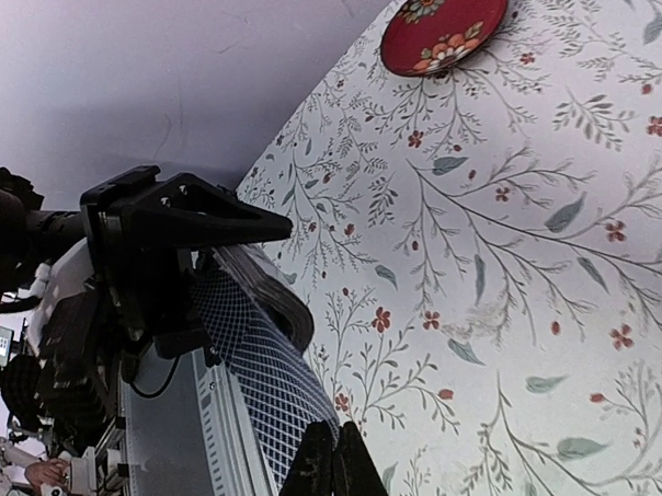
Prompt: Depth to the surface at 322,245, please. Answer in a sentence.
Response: The distance between the lens and the surface at 322,245 is 37.3 cm.

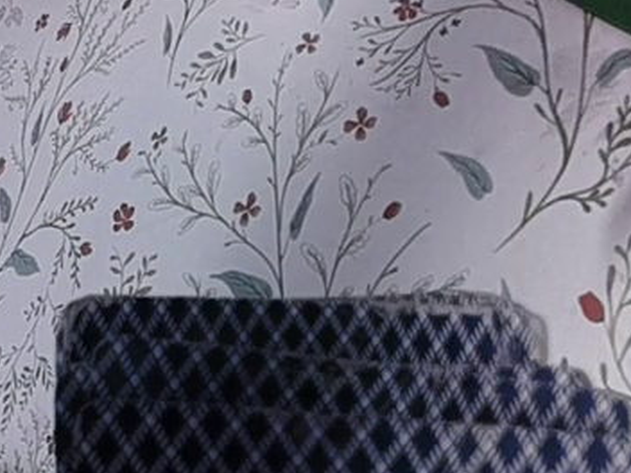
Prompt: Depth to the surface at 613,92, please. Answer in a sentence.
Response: The distance between the lens and the surface at 613,92 is 20.3 cm.

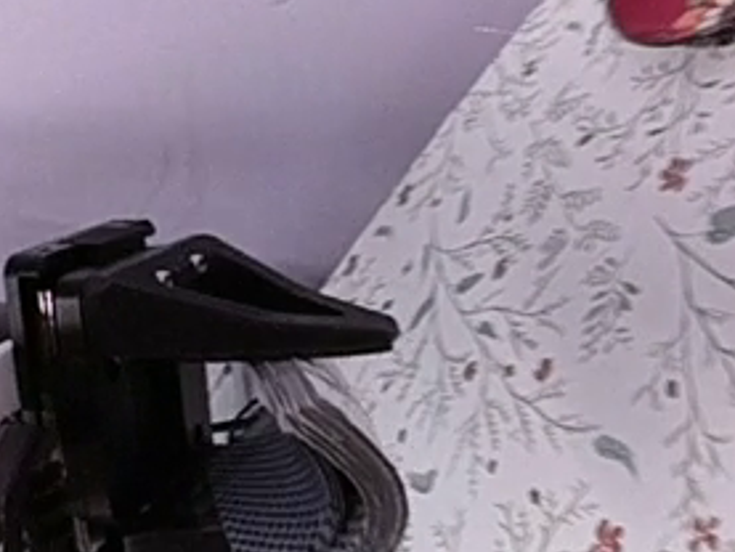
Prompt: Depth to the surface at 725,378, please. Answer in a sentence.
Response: The distance between the lens and the surface at 725,378 is 30.4 cm.

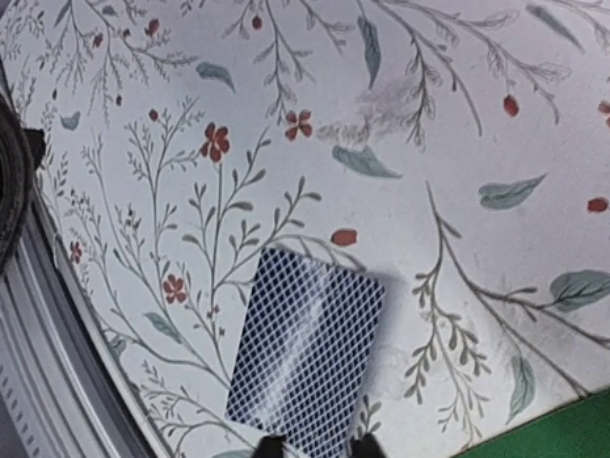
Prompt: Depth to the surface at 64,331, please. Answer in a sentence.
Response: The distance between the lens and the surface at 64,331 is 27.3 cm.

